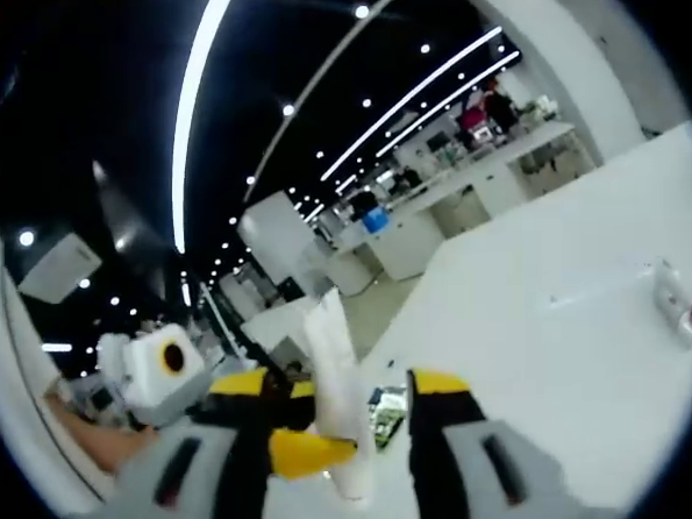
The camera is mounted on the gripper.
Q: Measure the straight-line distance from the point at 285,221 to the point at 318,244.
(1) 110 centimetres (2) 73 centimetres (3) 166 centimetres
A: 1
Q: Camera-to-foil sachet at pixel 389,416 range?
(1) 78 centimetres (2) 162 centimetres (3) 38 centimetres
A: 3
Q: Compute the depth difference, the point at 318,244 minus the point at 428,225.
(1) 93 centimetres (2) 158 centimetres
A: 2
Q: Estimate the camera's range to the point at 285,221.
(1) 745 centimetres (2) 486 centimetres (3) 317 centimetres (4) 1142 centimetres
A: 2
Q: Please tell me the depth of the point at 435,357 as seen from the camera.
(1) 15 centimetres (2) 31 centimetres (3) 45 centimetres (4) 22 centimetres
A: 3
